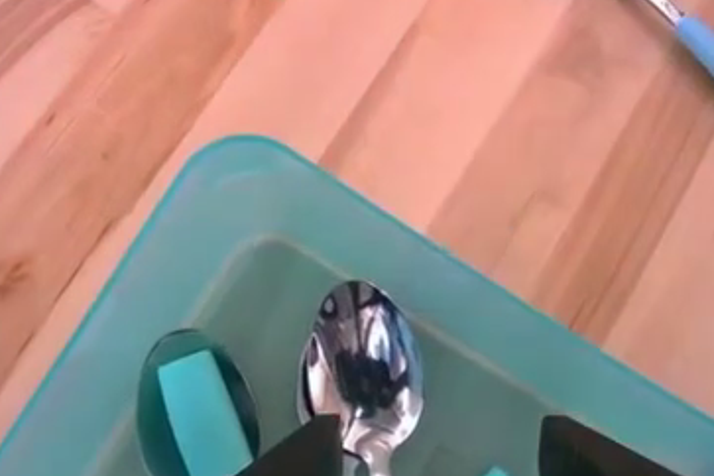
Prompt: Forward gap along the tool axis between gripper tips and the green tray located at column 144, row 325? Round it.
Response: About 11 cm

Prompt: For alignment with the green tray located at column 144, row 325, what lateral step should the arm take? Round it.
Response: 9 cm to the left

